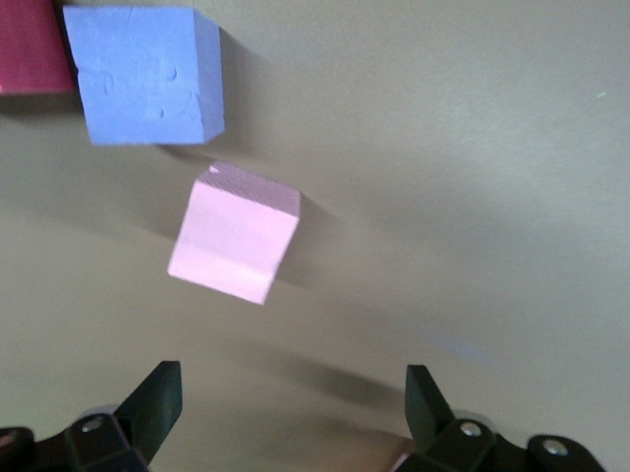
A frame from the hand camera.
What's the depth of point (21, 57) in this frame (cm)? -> 20 centimetres
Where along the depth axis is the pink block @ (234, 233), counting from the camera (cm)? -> 22 centimetres
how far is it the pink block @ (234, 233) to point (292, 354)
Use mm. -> 150 millimetres
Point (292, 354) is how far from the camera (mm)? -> 324 millimetres
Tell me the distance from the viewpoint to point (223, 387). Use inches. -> 13 inches
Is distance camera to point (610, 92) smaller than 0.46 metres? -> Yep
